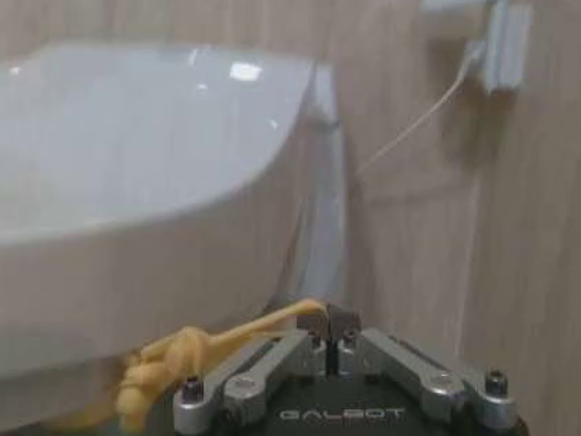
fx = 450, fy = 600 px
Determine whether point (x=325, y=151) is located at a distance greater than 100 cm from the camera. no
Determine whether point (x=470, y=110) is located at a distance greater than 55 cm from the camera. yes
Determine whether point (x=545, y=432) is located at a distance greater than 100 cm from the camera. no
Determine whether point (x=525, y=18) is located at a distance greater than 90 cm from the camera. no
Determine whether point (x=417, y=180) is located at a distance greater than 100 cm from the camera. no
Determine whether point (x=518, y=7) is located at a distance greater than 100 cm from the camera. no
